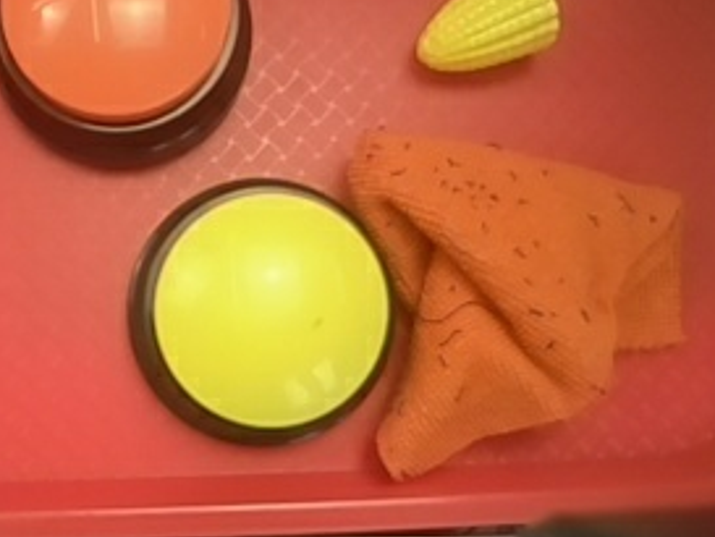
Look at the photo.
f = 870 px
Operator: Now find how far the crumpled orange cloth at (522, 292) is from the orange-topped button at (121, 6). Measure in centimeters.
Robot: 14.7 centimetres
Operator: Tell me how far into the scene the yellow button at (271, 310) sits, measured from the camera. Measure in centimeters.
Robot: 25.9 centimetres
Operator: Which is at a greater distance from the camera, the point at (700, 145) or the orange-topped button at (121, 6)?
Robot: The point at (700, 145)
Operator: What's the depth of the point at (61, 103) in this frame, in centimeters?
Robot: 25.9 centimetres
Operator: What distance is the point at (137, 192) from the camera at, in centimeters?
Robot: 28.8 centimetres
Operator: Give me the depth of the crumpled orange cloth at (522, 292). Measure in centimeters.
Robot: 26.9 centimetres
Operator: How far does the point at (498, 187) lie from the point of view of this shot, in centimeters?
Robot: 28.0 centimetres
